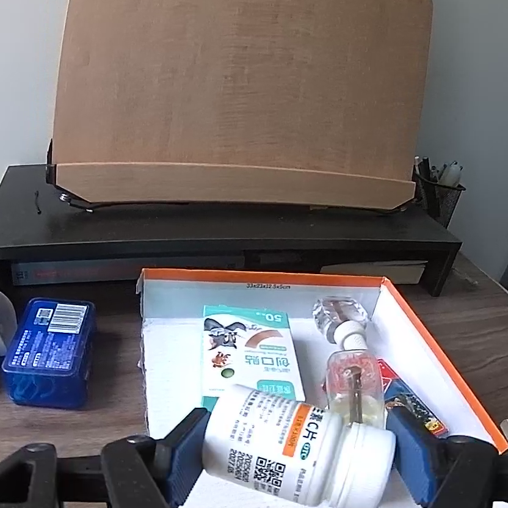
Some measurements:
(1) Swinging the camera right or left: which one points it more at the blue box near (x=50, y=352)?
Solution: left
(2) After a horizontal flip of this frame, like a selfie preview, where would the blue box near (x=50, y=352) appear: left or right?
Solution: right
